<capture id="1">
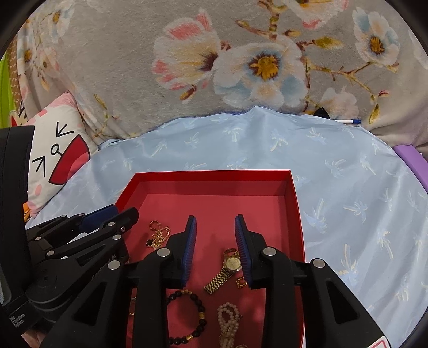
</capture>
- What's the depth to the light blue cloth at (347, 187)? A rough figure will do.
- About 208 millimeters.
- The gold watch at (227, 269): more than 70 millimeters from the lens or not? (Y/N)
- Y.
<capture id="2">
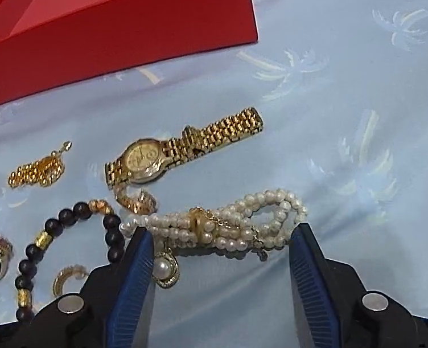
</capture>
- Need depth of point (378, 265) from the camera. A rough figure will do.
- About 111 millimeters.
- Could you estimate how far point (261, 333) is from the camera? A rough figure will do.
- About 109 millimeters.
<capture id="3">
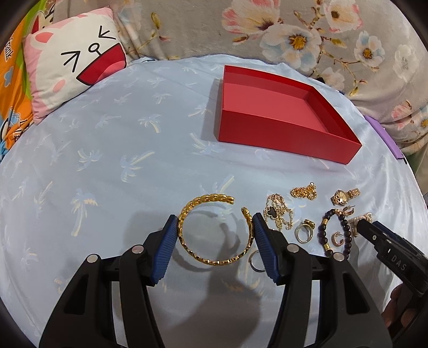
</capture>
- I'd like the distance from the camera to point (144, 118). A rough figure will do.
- About 241 millimeters.
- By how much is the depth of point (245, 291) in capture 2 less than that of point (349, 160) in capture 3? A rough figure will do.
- 97 millimeters.
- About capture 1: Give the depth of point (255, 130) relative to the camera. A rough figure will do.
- About 326 millimeters.
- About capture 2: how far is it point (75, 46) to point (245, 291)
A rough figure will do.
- About 163 millimeters.
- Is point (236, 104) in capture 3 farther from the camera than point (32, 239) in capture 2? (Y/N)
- Y.
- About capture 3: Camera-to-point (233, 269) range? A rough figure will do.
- About 120 millimeters.
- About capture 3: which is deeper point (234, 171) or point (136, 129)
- Point (136, 129).
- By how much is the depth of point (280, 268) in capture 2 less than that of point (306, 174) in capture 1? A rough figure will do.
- 124 millimeters.
